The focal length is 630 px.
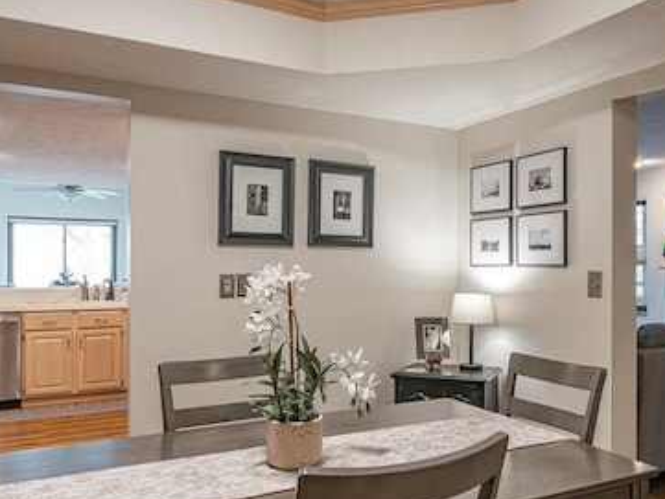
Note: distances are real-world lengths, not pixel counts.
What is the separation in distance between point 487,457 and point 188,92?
261cm

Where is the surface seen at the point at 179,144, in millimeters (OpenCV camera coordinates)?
(-746, -517, 3229)

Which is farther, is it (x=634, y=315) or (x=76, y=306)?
(x=76, y=306)

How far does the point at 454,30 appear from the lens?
105 inches

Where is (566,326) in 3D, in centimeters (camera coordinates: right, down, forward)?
(121, 40, 312)

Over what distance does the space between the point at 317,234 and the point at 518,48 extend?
1.49 metres

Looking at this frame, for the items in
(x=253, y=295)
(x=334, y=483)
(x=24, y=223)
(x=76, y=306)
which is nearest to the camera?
(x=334, y=483)

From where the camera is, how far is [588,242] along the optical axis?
301 centimetres

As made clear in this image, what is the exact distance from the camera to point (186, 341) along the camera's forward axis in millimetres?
3196

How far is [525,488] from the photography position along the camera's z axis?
1451mm

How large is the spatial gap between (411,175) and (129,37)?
1.87 meters

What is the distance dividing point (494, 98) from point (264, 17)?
1.26 meters

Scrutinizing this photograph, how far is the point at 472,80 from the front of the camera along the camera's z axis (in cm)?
293

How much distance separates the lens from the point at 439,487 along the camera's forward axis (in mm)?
1067

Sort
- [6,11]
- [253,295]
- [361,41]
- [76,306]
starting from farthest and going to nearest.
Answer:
[76,306] → [361,41] → [6,11] → [253,295]

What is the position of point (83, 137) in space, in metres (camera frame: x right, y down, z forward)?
(-1.90, -0.86, 5.12)

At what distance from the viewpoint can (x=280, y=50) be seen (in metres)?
2.78

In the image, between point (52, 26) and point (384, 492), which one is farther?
point (52, 26)

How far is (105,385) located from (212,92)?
3.92 meters

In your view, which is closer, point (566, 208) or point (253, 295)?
point (253, 295)

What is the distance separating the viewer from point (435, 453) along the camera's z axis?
173 centimetres

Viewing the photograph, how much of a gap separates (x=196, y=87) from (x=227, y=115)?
236mm

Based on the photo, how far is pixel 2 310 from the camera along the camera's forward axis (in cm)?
584
